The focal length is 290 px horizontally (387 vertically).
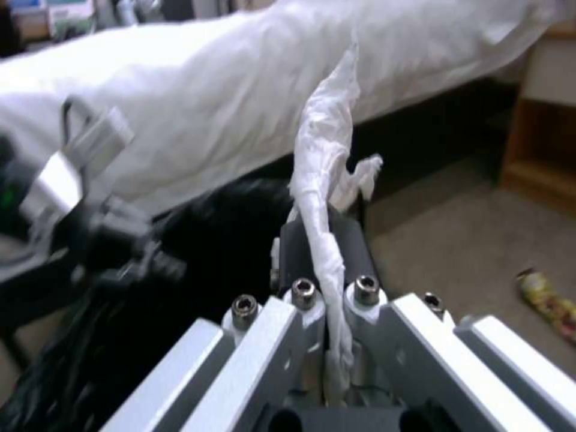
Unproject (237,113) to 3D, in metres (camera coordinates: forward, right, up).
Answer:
(0.615, -0.109, 0.165)

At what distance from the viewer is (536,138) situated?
1.127 meters

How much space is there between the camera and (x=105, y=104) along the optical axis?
0.503 m

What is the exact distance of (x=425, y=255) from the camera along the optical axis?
92.3 centimetres

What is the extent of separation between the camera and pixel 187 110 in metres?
0.565

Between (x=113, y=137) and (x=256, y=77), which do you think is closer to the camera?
(x=113, y=137)

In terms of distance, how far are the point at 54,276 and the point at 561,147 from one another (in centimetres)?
166.5

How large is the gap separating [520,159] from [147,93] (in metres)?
1.305

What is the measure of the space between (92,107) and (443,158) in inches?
54.10

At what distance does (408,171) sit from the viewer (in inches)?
52.10

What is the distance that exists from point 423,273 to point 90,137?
85.5 centimetres

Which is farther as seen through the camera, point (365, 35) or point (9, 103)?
point (365, 35)

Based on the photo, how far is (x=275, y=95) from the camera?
65.0 cm

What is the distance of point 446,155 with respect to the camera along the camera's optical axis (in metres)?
1.376

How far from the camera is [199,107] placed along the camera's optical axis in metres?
0.576

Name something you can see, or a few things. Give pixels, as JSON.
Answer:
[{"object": "tissue", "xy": [324, 173]}]

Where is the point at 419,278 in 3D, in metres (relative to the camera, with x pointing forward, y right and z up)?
(0.859, 0.386, -0.136)

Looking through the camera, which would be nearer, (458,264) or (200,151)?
(200,151)
